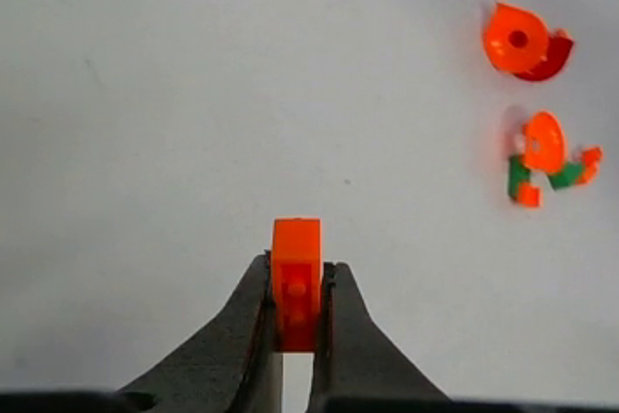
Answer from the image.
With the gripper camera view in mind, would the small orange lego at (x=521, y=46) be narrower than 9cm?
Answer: yes
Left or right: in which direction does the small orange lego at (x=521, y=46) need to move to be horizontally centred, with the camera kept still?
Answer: left
